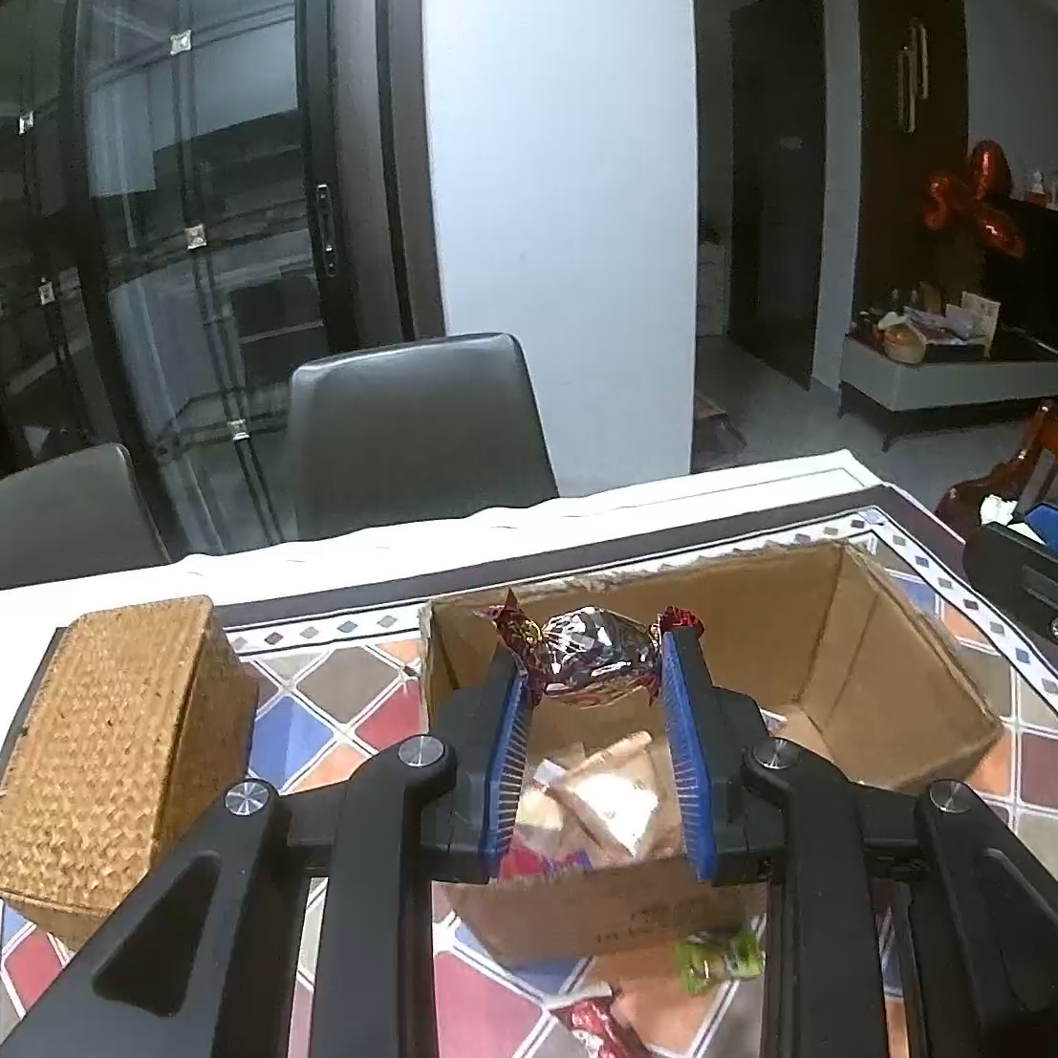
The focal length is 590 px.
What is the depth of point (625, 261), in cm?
127.6
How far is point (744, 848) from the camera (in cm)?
6.5
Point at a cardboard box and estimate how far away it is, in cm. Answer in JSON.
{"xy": [813, 631], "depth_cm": 34.2}
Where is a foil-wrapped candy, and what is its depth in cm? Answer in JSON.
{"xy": [585, 657], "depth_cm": 11.1}
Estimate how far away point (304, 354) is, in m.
1.300
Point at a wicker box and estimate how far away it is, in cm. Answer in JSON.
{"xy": [139, 726], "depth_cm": 25.9}
